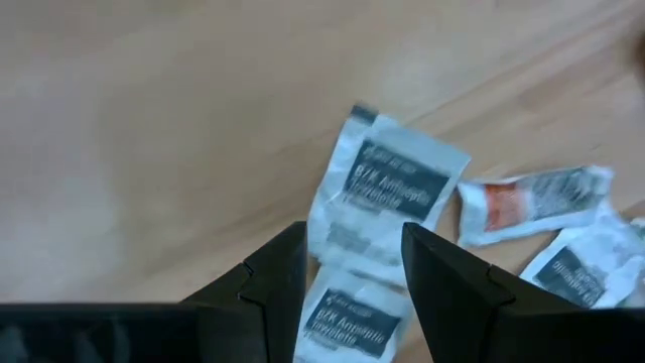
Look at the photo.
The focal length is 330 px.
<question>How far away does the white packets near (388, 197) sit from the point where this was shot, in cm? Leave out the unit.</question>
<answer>12.3</answer>
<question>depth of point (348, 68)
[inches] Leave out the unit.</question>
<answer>4.3</answer>
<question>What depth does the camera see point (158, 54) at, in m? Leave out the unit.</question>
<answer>0.097</answer>
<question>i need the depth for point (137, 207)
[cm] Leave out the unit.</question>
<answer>10.7</answer>
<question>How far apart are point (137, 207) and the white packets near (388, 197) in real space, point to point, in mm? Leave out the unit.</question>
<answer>87</answer>
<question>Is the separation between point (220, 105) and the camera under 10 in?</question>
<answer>yes</answer>
